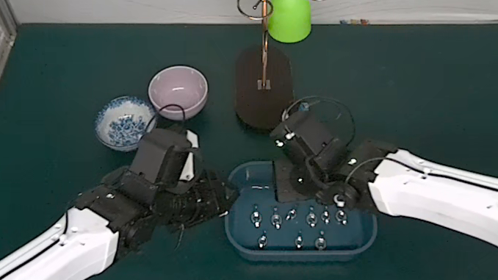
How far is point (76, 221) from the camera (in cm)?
57.4
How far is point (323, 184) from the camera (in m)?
0.676
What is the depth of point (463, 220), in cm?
54.0
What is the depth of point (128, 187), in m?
0.665
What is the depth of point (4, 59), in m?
1.204
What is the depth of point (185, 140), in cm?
70.2
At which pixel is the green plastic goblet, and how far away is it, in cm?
(289, 13), 94.9 cm
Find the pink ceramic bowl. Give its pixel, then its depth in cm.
(176, 92), 107.0 cm
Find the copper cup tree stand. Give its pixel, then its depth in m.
(264, 79), 1.091 m
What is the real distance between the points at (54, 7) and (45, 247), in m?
0.794
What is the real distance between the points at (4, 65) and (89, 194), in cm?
69.1
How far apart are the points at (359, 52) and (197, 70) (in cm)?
40.8
